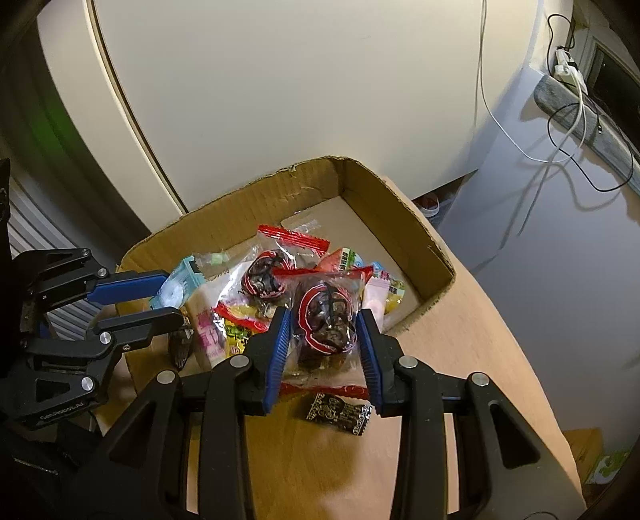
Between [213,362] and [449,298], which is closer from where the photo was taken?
[213,362]

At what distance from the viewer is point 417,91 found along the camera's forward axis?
0.782 ft

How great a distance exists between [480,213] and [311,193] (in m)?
0.560

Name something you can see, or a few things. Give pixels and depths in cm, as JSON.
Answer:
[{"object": "dark snack", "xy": [325, 316], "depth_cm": 10.2}, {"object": "black patterned packet", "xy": [340, 412], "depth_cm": 16.9}, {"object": "tan table", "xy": [485, 340], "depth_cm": 19.5}, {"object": "open cardboard box", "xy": [417, 225], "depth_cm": 19.2}]

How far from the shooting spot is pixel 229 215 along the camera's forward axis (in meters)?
0.222

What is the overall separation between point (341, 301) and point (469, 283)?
7.54 inches

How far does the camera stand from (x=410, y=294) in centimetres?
22.0

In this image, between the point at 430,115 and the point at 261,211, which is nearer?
the point at 261,211

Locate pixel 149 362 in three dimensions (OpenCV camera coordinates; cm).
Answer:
(-14.5, 9.2, 15.6)

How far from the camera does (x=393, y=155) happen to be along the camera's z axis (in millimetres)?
323

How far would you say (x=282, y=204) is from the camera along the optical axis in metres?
0.248

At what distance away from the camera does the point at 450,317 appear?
211 mm

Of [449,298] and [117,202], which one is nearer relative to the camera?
[449,298]

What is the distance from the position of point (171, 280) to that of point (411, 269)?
0.646 feet

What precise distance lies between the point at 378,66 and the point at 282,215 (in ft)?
0.620

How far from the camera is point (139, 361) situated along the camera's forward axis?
146mm

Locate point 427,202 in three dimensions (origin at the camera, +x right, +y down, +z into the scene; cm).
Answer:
(28.0, -13.4, 59.6)

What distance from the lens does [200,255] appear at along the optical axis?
0.744 ft
